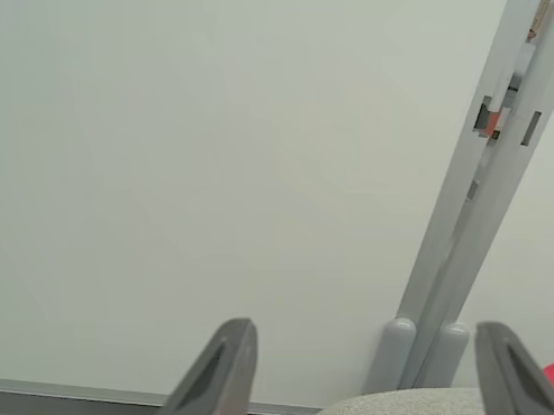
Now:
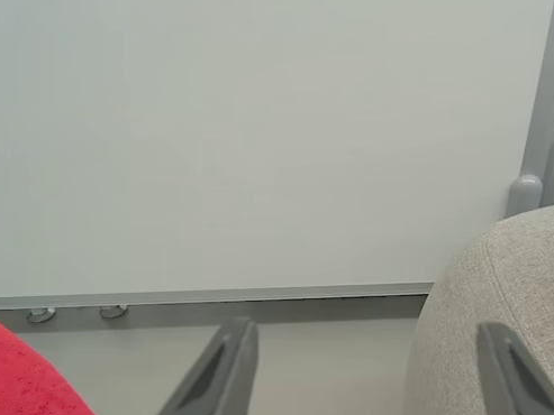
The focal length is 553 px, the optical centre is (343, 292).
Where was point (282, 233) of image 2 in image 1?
[135, 336]
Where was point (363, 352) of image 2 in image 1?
out of view
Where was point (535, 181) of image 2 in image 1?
[409, 325]
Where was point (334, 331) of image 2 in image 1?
out of view
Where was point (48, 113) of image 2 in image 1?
out of view
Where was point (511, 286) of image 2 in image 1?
out of view
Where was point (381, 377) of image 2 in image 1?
out of view
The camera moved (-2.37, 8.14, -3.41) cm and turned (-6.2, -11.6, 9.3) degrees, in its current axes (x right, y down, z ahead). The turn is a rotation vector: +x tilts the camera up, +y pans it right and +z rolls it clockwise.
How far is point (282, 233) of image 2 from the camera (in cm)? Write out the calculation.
In image 1: (135, 336)
Lens distortion: small
Without the rotation = (135, 336) rotated by (6.2, 11.6, -9.3) degrees = (260, 298)
Disparity in y = 298 - 233 = 65 px
Pixels from centre = 298 - 292 = 6 px
Depth = (focal length * move down - pixels from centre * move ahead) / disparity = (553 * 8.14 - 6 * (-3.41)) / 65 = (4501.42 - (-20.46)) / 65 = 4521.88 / 65 = 69.6 cm
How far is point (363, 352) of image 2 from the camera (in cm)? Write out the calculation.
In image 1: out of view, so can't triangulate
Depth by eye ≈ 76.0 cm
